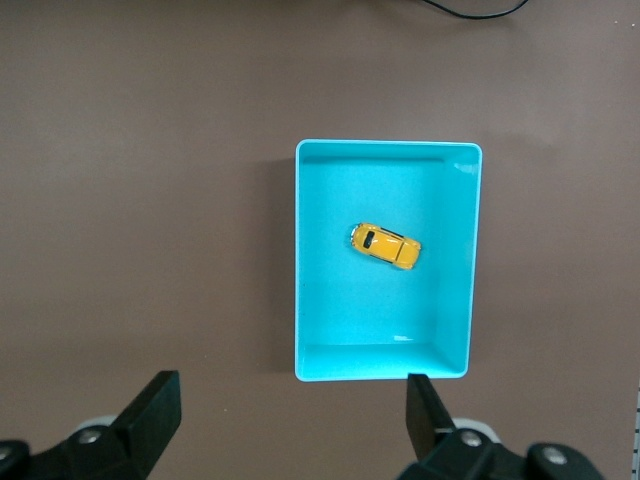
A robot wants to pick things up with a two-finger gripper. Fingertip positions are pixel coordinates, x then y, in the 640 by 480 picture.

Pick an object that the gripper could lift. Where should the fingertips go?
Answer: [[375, 263], [391, 224]]

